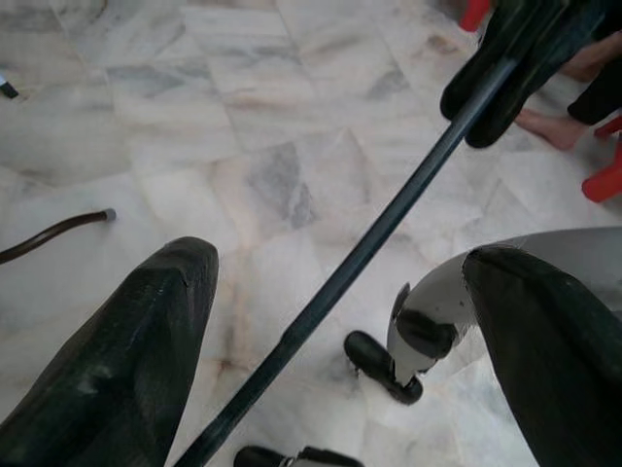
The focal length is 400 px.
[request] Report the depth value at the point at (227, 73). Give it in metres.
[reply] I'd say 1.107 m.
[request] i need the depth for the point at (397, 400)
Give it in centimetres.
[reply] Approximately 80.7 cm.
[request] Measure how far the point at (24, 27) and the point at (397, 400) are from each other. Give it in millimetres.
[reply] Straight line: 1308 mm.
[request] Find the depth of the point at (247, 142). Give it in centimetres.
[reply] 102.3 cm or so.
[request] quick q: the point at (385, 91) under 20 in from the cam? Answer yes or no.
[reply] No
